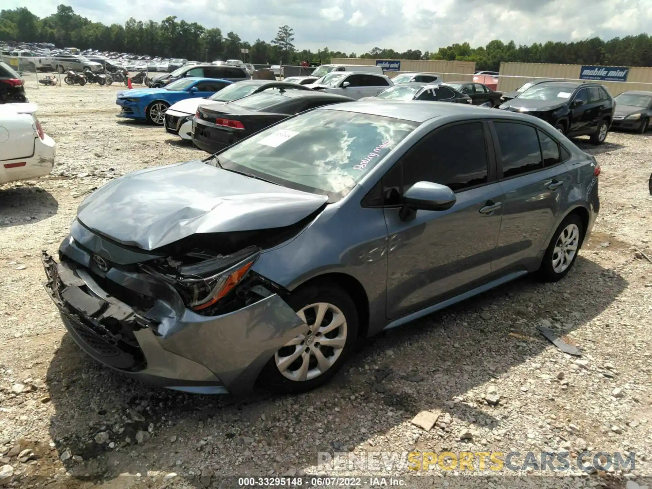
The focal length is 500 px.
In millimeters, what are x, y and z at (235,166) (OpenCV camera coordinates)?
(-684, -584, 3766)

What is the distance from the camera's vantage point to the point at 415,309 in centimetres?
356

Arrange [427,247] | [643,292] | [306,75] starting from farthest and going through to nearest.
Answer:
[306,75] > [643,292] > [427,247]

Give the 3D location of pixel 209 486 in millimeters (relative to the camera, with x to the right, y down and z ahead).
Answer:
(-557, 1154, 2391)

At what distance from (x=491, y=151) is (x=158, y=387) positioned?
2.95 meters

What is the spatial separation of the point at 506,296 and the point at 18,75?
12862 millimetres

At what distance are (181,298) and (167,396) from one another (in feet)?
2.64

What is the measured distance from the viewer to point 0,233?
17.6 ft

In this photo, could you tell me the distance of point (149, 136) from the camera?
40.1ft

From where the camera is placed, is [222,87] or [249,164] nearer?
[249,164]

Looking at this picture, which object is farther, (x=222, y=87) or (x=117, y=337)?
(x=222, y=87)

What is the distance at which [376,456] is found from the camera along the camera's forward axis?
2.65 m

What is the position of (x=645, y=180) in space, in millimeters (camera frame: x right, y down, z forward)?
(6303, -1263, 9875)

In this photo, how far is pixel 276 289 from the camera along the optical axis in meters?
2.66

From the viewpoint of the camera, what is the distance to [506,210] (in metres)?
3.97

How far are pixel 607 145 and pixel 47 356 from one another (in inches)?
604

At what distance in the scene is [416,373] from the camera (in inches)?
133

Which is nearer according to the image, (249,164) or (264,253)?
(264,253)

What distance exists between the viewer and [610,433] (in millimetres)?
2949

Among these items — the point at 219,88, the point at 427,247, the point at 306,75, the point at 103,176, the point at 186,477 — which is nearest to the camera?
the point at 186,477

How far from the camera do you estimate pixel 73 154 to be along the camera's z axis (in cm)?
948

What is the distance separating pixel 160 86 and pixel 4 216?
18.6 m

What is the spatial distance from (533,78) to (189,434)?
30388 mm
